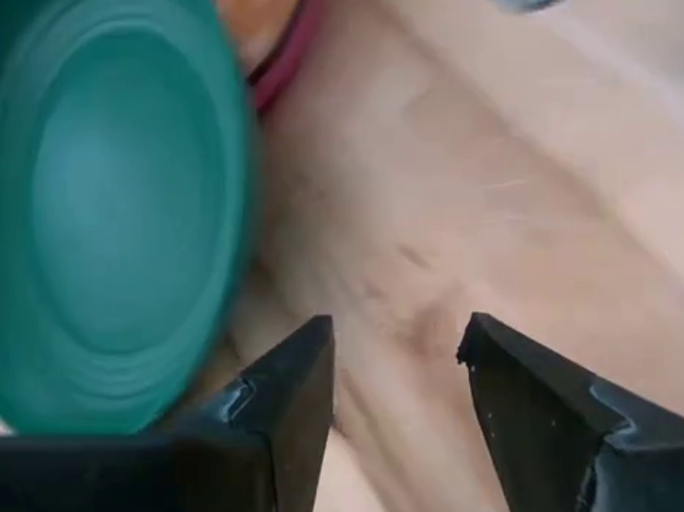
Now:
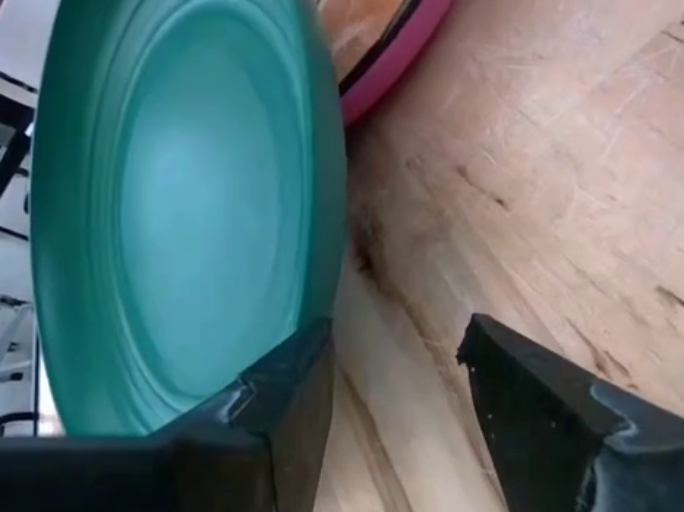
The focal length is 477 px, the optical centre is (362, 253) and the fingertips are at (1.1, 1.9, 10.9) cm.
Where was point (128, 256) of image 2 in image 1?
[41, 250]
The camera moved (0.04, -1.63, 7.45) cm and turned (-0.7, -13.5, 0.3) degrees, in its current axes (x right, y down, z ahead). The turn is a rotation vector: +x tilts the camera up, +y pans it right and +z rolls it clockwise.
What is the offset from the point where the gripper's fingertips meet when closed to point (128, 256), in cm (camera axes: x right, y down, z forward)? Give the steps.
Match in image 1: (41, 250)
Lens distortion: small
Without the rotation = (41, 250) rotated by (0.7, 13.5, -0.3) degrees = (184, 246)
Parallax in x = 184 - 128 = 56 px
Pixels from centre = 184 - 362 = -178 px
Depth = (focal length * move right - pixels from centre * move ahead) / parallax = (477 * 0.04 - (-178) * 7.45) / 56 = (19.08 - (-1326.1)) / 56 = 1345.18 / 56 = 24.0 cm
Right of the camera = (x - centre x) * depth / focal length = (128 - 362) * 24.0 / 477 = -11.8 cm
Down from the camera = (y - centre y) * depth / focal length = (256 - 253) * 24.0 / 477 = 0.2 cm
From the fingertips = (right, down, depth) - fingertips = (-11.8, 0.2, 24.0) - (1.1, 1.9, 10.9) = (-12.9, -1.7, 13.1) cm
Would closing now pinch that exact spot? no
